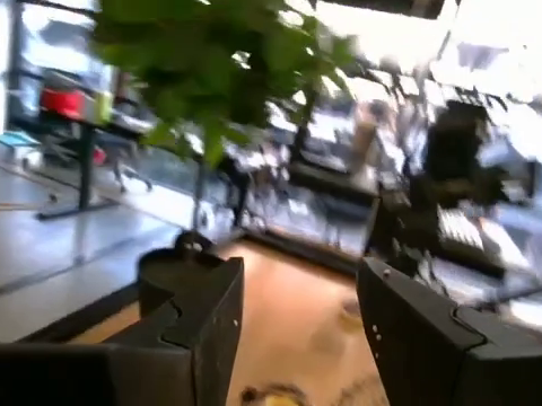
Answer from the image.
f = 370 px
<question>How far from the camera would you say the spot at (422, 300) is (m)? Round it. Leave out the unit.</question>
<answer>0.07</answer>
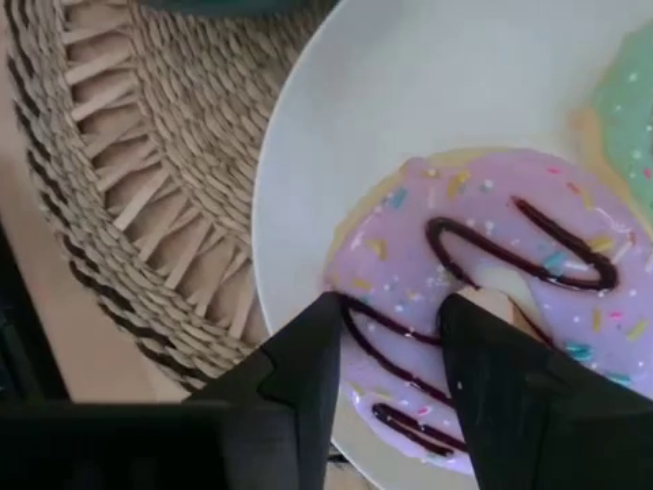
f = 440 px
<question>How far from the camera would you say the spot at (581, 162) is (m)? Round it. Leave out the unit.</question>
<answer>0.12</answer>
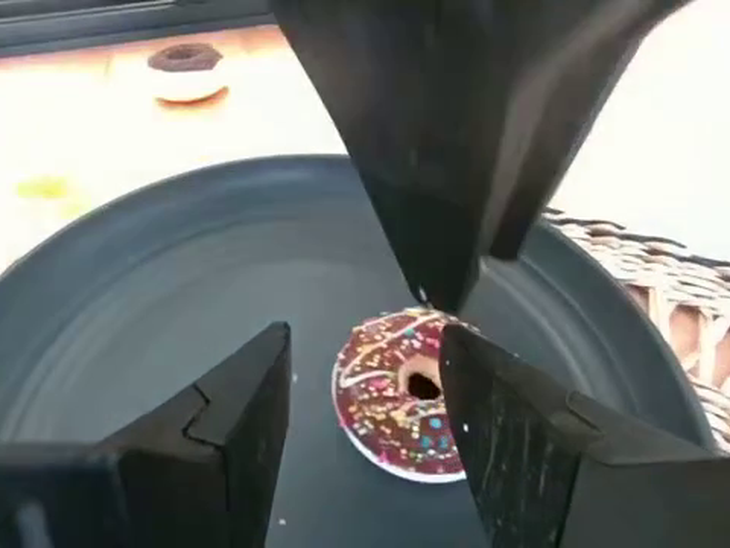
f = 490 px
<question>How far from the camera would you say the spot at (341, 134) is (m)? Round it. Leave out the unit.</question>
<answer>0.09</answer>
